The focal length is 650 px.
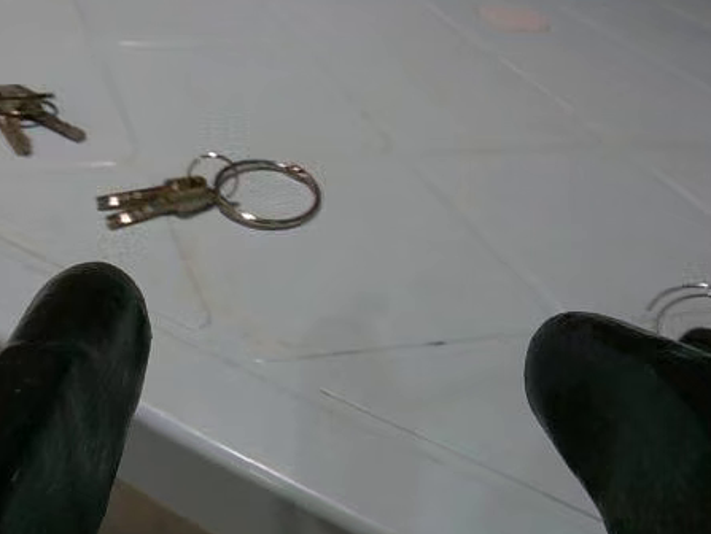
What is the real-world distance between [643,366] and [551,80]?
12.85 inches

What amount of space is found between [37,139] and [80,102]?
33mm

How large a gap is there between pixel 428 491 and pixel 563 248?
123 mm

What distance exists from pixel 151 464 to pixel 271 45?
25.1 cm

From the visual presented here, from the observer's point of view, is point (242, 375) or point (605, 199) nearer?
point (242, 375)

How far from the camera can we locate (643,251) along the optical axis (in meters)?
0.259

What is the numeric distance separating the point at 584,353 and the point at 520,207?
181 millimetres

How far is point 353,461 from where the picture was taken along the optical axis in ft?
0.552

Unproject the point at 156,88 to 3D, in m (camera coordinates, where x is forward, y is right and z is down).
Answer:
(0.299, -0.093, -0.084)

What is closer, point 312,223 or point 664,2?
point 312,223

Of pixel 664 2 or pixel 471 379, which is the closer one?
pixel 471 379

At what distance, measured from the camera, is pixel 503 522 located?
162 mm

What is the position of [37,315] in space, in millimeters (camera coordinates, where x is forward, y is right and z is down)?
(82, -42, 6)

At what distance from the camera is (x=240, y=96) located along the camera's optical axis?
0.999ft

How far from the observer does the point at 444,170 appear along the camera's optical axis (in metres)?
0.282

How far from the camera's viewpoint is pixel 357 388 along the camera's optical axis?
186 mm

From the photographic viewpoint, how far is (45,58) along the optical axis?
30.8 cm

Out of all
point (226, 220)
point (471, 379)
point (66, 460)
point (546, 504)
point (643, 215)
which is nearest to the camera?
point (66, 460)

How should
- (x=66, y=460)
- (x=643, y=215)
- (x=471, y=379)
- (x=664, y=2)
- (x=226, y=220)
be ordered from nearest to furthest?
(x=66, y=460) < (x=471, y=379) < (x=226, y=220) < (x=643, y=215) < (x=664, y=2)

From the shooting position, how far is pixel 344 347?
19.7cm

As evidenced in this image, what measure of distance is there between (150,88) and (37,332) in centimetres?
24.6

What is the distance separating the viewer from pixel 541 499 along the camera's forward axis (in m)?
0.168

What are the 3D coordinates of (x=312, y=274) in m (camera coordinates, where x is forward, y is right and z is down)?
(0.219, -0.015, 0.003)
